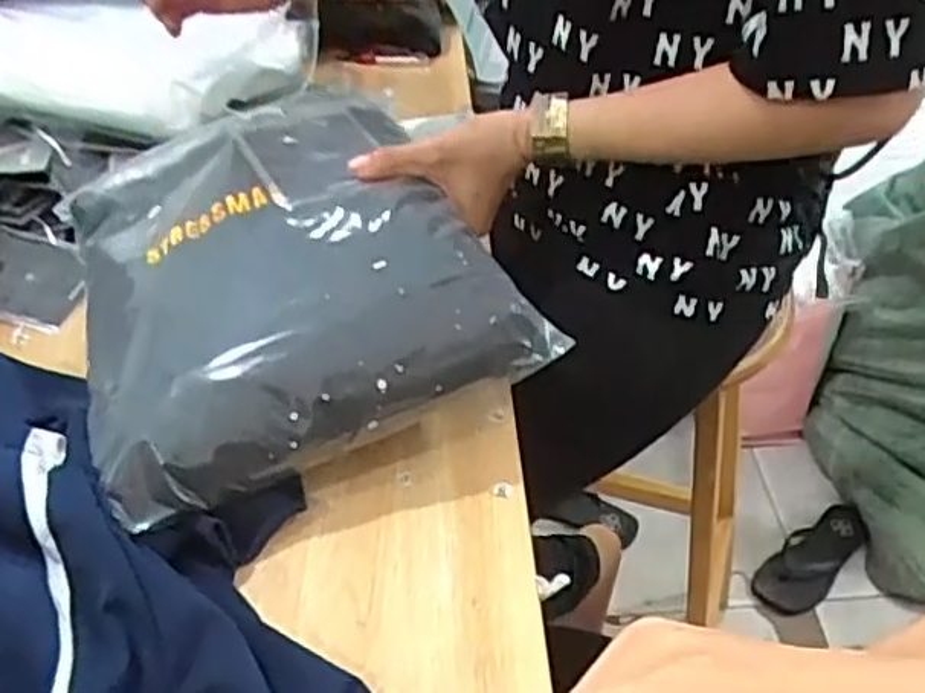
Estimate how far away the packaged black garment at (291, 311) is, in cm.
60.9
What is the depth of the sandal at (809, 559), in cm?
140.0
